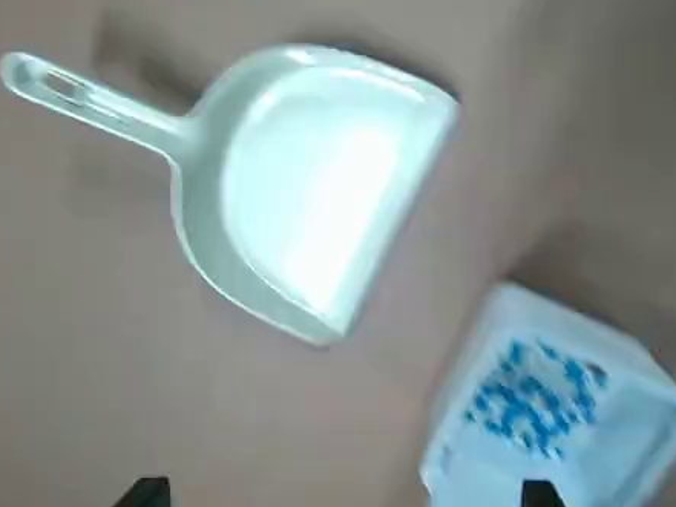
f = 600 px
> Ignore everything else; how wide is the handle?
0.031 m
